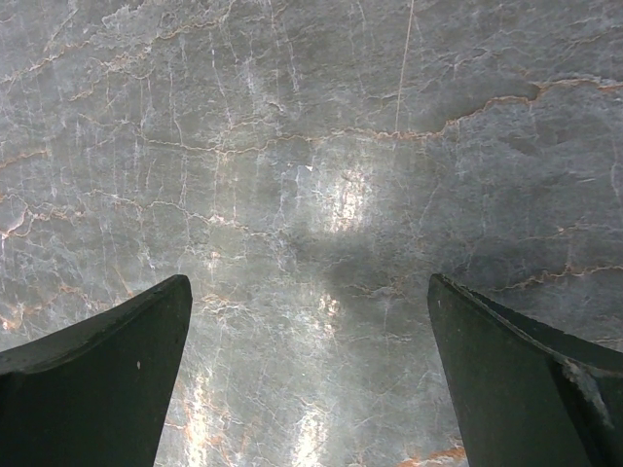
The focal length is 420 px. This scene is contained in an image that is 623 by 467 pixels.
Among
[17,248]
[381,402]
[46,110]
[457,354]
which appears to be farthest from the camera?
[17,248]

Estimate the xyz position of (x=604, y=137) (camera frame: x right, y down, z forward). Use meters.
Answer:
(0.088, -0.029, 0.124)

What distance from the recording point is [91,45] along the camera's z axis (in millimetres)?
220

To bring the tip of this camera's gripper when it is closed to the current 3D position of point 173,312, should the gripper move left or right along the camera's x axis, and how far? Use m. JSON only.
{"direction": "left", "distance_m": 0.042}

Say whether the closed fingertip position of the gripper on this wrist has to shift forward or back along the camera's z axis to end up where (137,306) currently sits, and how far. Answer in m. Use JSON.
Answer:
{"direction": "back", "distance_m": 0.041}

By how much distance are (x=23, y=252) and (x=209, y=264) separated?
15.8 centimetres

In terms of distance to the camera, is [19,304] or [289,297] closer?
[289,297]

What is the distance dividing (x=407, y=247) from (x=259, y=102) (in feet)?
0.28

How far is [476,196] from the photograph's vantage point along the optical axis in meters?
0.14

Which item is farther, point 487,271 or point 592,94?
point 487,271

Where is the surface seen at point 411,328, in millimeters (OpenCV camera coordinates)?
(38, 36, 160)

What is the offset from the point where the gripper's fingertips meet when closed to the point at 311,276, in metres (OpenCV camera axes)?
(0.001, 0.001, 0.028)

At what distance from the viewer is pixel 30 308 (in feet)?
0.92

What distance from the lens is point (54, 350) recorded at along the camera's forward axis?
0.265 feet

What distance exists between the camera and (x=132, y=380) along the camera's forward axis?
0.10 metres

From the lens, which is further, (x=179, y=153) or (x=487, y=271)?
(x=179, y=153)

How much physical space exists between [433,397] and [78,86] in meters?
0.23

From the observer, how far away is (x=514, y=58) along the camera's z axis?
13.2 centimetres

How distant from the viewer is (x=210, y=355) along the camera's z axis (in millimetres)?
210

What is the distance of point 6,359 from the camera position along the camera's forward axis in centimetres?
7.6

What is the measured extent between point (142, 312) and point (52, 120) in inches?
7.62

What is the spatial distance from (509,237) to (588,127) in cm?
4.0

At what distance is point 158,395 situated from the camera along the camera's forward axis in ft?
0.38

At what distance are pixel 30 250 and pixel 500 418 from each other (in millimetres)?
288

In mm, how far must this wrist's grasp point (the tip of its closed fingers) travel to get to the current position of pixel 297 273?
31

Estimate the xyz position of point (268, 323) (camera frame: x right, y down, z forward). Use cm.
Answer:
(-1.9, 4.1, 19.1)

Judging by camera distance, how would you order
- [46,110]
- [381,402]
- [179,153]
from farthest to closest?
[46,110]
[179,153]
[381,402]
